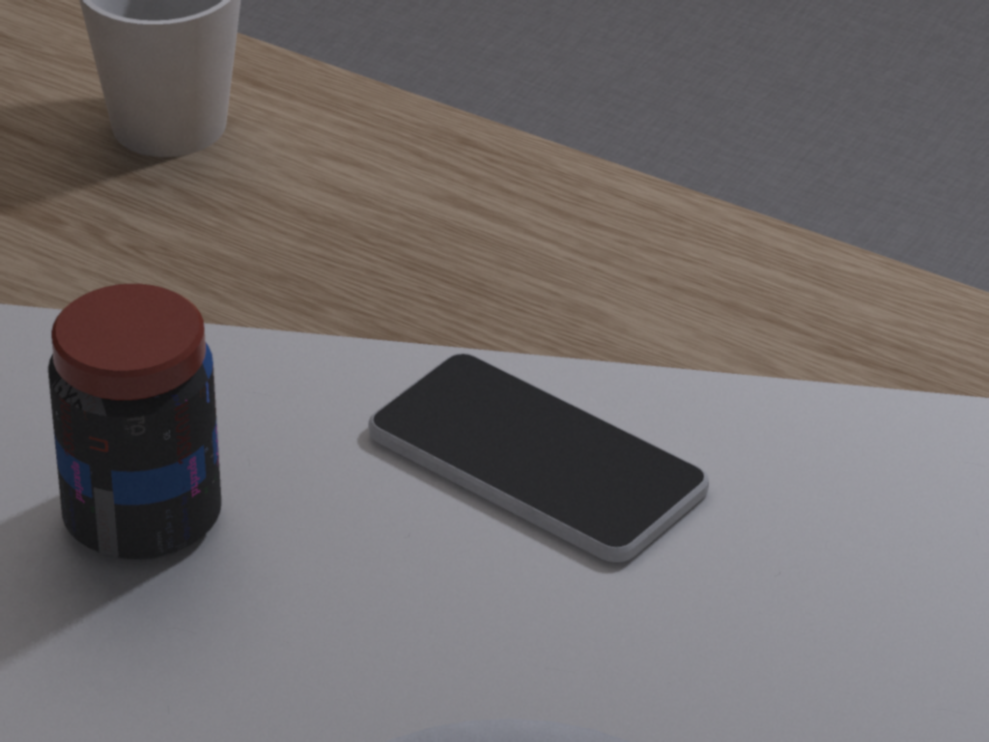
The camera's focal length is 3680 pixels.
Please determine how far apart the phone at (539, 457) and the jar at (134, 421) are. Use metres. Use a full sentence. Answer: Between the phone at (539, 457) and the jar at (134, 421), the distance is 0.19 meters.
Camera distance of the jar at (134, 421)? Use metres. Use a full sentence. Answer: In this image, the depth of the jar at (134, 421) is roughly 1.47 meters.
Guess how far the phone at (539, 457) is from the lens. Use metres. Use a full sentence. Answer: From the lens, the phone at (539, 457) is about 1.56 meters away.
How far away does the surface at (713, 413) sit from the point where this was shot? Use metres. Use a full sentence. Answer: The distance from the camera to the surface at (713, 413) comes out to 1.60 meters.
